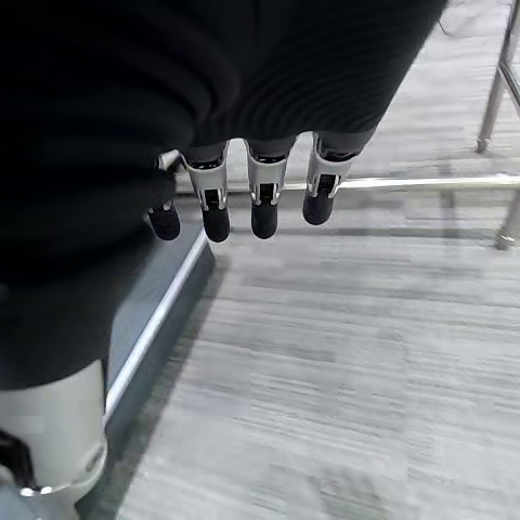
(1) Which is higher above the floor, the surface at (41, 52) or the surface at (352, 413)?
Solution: The surface at (41, 52).
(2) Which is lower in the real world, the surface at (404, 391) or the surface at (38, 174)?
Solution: The surface at (404, 391).
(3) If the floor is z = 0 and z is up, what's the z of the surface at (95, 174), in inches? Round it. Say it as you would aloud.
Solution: Twenty-four inches.
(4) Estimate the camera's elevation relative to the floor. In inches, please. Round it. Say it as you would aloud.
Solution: Twenty-four inches.
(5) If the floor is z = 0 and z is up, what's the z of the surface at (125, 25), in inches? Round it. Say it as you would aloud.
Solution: Twenty-four inches.
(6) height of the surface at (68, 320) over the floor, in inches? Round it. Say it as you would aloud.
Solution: Twenty-three inches.
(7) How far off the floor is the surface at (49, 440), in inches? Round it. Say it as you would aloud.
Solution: Twenty-two inches.
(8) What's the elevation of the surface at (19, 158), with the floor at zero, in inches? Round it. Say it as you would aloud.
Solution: Twenty-four inches.
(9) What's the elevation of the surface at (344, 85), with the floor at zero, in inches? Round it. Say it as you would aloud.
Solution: Twenty-three inches.
